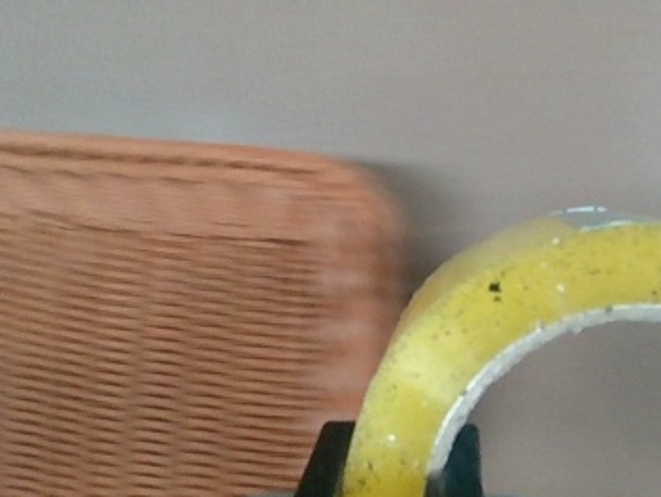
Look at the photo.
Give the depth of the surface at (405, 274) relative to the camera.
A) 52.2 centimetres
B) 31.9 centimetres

B

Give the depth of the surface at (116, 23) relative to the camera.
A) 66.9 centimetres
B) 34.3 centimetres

B

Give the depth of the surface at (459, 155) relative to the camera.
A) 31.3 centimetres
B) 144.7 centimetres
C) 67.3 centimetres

A

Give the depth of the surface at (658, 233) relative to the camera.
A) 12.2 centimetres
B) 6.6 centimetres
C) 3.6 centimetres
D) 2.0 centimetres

A

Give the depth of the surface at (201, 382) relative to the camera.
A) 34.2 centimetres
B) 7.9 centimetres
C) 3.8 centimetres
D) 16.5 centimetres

A

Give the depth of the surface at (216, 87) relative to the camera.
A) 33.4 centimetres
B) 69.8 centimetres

A

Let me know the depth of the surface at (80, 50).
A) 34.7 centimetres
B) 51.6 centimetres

A

